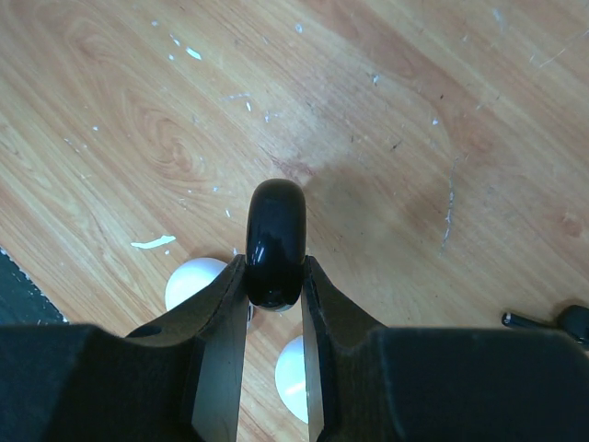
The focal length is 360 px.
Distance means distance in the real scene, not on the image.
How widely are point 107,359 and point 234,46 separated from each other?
0.16 metres

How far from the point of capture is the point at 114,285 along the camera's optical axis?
23.2 cm

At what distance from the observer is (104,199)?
0.708 ft

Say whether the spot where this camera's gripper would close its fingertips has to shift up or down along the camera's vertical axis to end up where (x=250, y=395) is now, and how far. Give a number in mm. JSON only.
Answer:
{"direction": "down", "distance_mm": 86}

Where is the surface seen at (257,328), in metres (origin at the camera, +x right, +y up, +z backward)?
(-0.019, -0.061, -0.198)

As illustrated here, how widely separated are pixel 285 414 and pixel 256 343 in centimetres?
4.7

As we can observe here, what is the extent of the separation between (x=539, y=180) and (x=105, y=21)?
0.22 m

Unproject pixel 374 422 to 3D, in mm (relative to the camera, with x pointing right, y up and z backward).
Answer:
(10, -25, -43)

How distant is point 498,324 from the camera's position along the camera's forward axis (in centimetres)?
15.1

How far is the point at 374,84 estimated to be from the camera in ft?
0.48

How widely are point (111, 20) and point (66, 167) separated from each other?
0.09m

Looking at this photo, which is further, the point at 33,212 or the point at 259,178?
the point at 33,212

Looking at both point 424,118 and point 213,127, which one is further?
point 213,127

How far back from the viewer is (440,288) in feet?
0.51

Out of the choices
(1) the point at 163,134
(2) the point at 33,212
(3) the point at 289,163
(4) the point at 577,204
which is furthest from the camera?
(2) the point at 33,212

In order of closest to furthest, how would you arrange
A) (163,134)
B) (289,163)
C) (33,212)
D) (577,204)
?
(577,204) → (289,163) → (163,134) → (33,212)

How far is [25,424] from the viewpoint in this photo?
2.9cm

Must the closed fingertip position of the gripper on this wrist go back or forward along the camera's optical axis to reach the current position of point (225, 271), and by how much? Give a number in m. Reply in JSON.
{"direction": "back", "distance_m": 0.022}

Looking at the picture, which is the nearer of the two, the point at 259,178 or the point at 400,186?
the point at 400,186

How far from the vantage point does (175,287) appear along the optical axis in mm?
187

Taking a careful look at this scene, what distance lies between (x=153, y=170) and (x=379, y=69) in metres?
0.13

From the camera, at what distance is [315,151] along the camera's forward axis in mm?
162

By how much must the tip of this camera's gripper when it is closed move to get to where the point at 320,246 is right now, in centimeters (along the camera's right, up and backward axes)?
(2.0, 0.6, -2.3)

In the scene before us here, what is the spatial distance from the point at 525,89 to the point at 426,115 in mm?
34

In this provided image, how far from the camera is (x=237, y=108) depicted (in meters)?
0.17

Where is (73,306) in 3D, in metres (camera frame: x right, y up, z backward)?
(-0.156, -0.062, -0.253)

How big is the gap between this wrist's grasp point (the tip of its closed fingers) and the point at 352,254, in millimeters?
40
